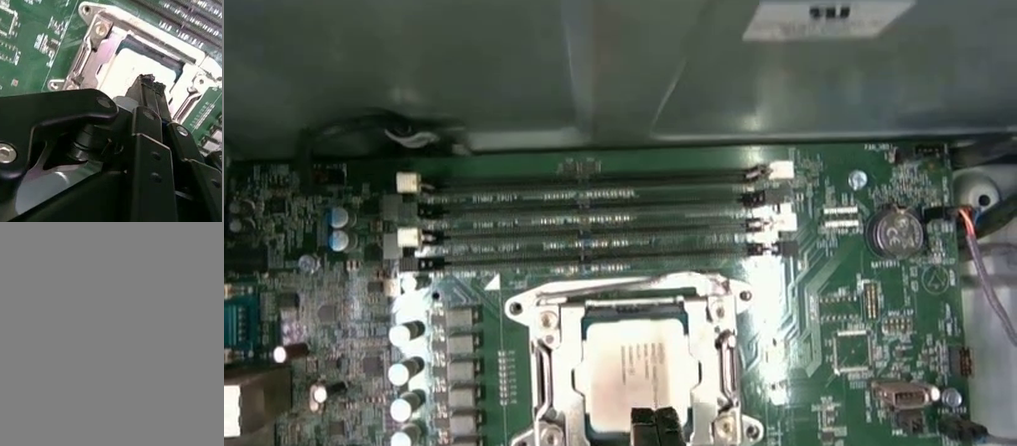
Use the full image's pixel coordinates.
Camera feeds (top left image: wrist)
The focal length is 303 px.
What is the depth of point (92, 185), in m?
0.082
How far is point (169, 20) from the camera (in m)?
0.174
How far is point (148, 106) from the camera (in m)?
0.145
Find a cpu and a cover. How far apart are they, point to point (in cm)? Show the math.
Cpu: pixel (143, 62), depth ≈ 18.3 cm
Cover: pixel (103, 29), depth ≈ 17.8 cm
Difference in the image plane ≈ 3.1 cm
Depth difference = 18.3 - 17.8 = 0.5 cm
Distance = √(difference in the image plane² + depth difference²) = √(3.1² + 0.5²) = 3.1 cm
